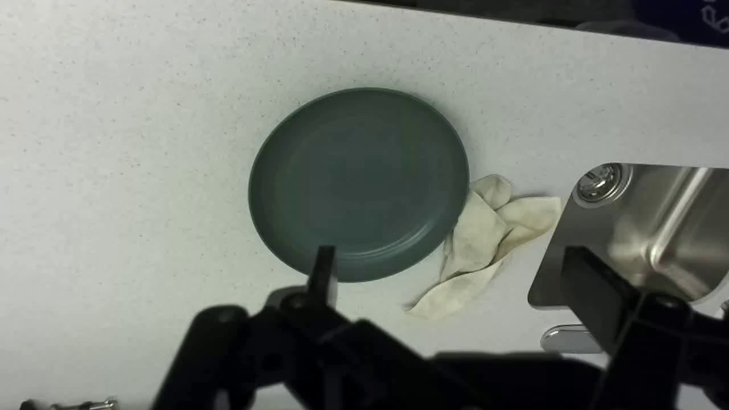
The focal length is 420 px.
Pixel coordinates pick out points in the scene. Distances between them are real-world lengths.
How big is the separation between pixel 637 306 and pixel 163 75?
0.42m

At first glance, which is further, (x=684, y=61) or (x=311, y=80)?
(x=684, y=61)

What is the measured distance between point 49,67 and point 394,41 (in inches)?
12.82

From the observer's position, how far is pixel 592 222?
2.633 feet

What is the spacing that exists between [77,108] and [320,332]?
430mm

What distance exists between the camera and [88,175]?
0.45m

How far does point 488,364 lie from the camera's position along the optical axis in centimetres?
9.4

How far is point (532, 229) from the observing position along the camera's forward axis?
1.793 feet

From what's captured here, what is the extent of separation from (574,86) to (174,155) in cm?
45.5

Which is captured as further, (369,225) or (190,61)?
(369,225)

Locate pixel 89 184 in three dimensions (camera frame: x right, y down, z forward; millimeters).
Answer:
(-298, -24, 450)

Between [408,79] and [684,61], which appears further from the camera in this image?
[684,61]

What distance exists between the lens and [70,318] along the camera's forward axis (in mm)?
538

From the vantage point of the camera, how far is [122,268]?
1.679 ft

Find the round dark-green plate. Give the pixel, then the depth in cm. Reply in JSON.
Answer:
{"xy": [359, 184], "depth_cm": 49.8}

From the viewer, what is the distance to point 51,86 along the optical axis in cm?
39.4

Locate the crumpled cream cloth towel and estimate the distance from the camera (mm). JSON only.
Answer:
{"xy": [478, 240], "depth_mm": 515}

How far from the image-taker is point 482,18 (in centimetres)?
42.7

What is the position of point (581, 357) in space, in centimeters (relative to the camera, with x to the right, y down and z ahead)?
(40.1, 28.2, 77.8)
